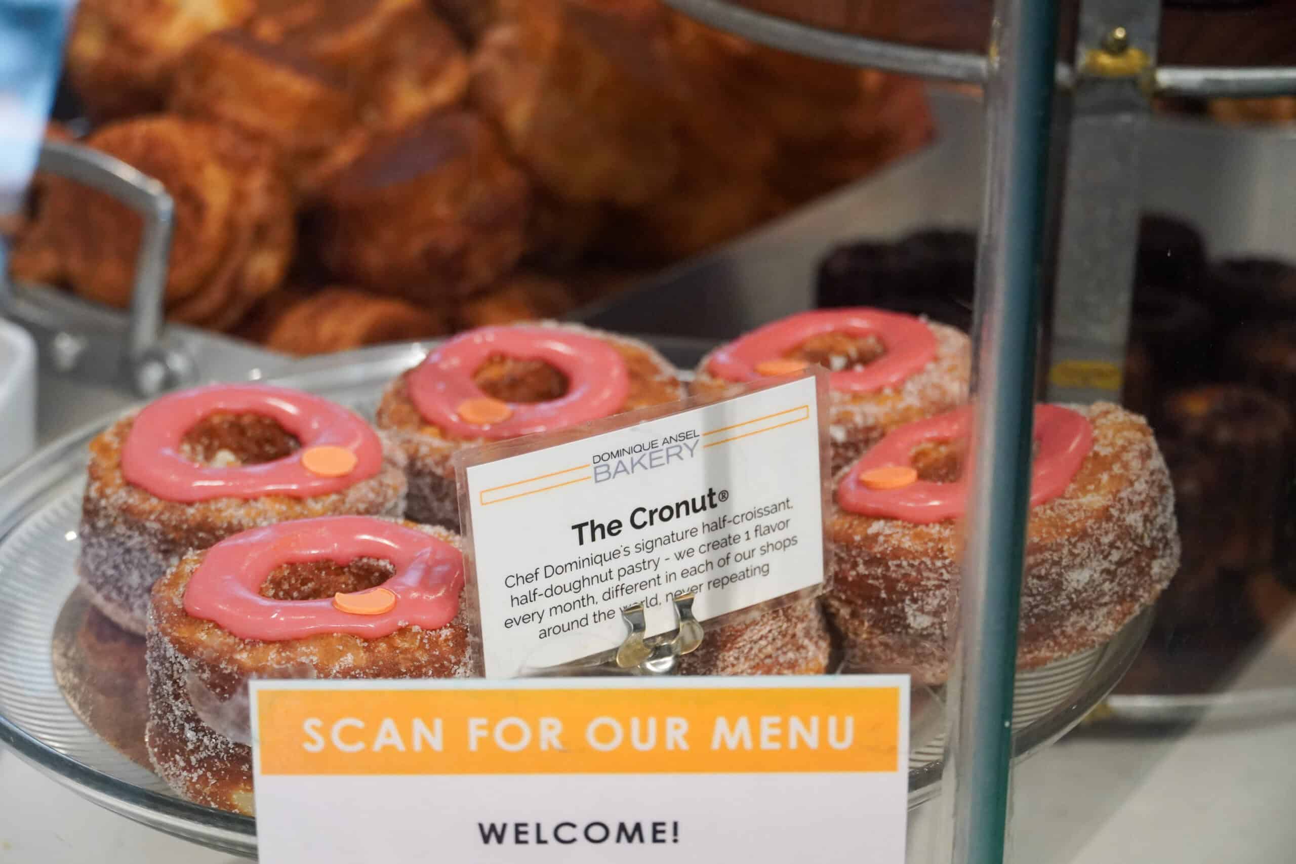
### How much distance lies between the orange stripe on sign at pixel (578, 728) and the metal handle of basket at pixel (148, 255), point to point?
0.403 m

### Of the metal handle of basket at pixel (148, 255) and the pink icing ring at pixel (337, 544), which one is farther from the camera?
the metal handle of basket

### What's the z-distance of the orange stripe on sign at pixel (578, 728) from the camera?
0.418 m

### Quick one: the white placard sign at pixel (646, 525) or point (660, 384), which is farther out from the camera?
point (660, 384)

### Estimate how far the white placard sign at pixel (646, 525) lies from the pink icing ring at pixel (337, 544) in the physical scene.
0.100 m

